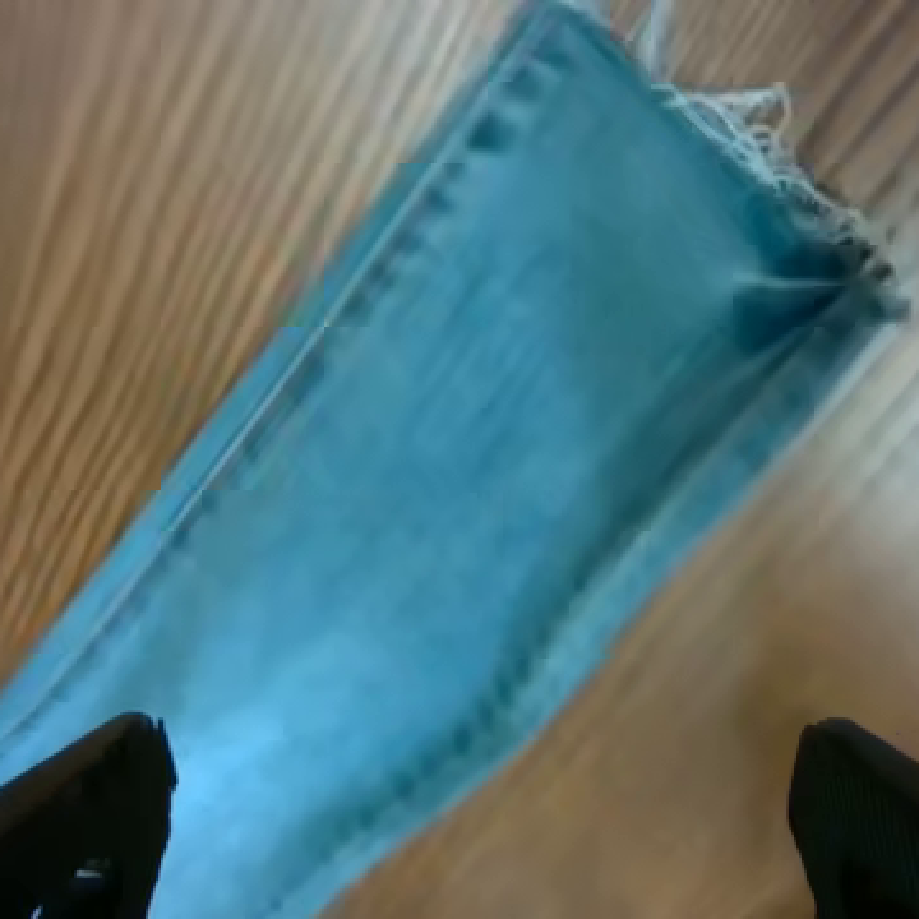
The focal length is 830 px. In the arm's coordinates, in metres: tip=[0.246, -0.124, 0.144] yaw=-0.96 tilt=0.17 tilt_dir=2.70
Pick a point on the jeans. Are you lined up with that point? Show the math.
Jeans: at (593, 315)
Going straight down, the gripper lands at: (567, 312)
Offset right in the picture ≈ 0.007 m
Offset up in the picture ≈ 0.000 m
Picture right, in the arm's axes = (cos(yaw), sin(yaw)) = (cos(-0.96), sin(-0.96)) = (0.574, -0.819)
Picture up, in the arm's axes = (-sin(yaw), cos(yaw)) = (0.819, 0.574)
Move = offset right * picture right + offset up * picture up = 0.007 * (0.574, -0.819) + 0.000 * (0.819, 0.574) = (0.004, -0.006) m
New position = tip + move = (0.246, -0.124) + (0.004, -0.006) = (0.250, -0.130) m
Length of the move = sqrt(0.004^2 + (-0.006)^2) = 0.007 m
Lined up (within 0.02 m)? 0.007 < 0.02, so yes
